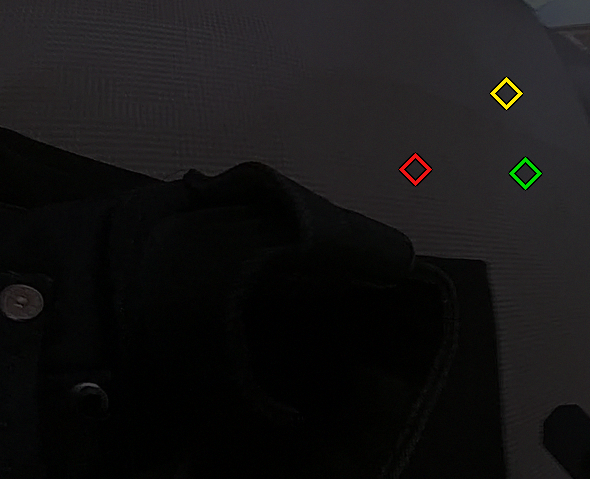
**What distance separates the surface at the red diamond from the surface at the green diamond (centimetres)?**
14.3

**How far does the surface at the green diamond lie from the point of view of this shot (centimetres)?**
37.2

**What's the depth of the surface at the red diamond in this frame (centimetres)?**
28.9

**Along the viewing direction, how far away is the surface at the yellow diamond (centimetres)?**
40.9

